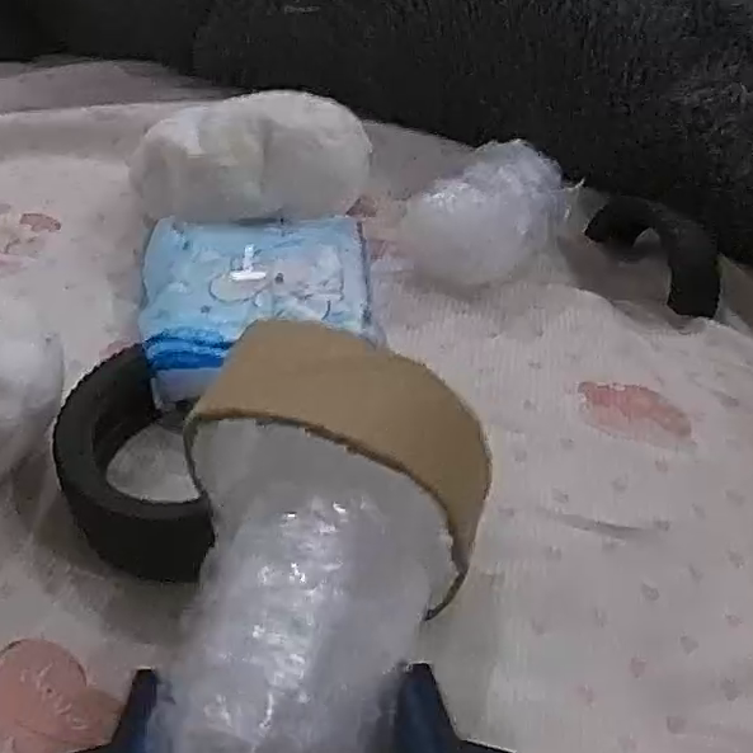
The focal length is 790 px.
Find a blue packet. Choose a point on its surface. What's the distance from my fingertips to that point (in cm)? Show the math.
Where the fingertips would meet: pixel (291, 702), depth ≈ 12.9 cm
Blue packet: pixel (210, 278), depth ≈ 18.6 cm
Forward = object depth − fingertip depth = 18.6 − 12.9 = 5.7 cm
Right of the fingertips ≈ -1.9 cm
Down from the fingertips ≈ -8.7 cm
Straight-line distance = √(forward² + right² + down²) = √(5.7² + (-1.9)² + (-8.7)²) = 10.6 cm
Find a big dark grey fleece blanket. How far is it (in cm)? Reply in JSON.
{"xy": [640, 3], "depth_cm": 20.1}
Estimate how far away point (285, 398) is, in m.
0.114
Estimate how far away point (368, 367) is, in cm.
11.8
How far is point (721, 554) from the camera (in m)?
0.148
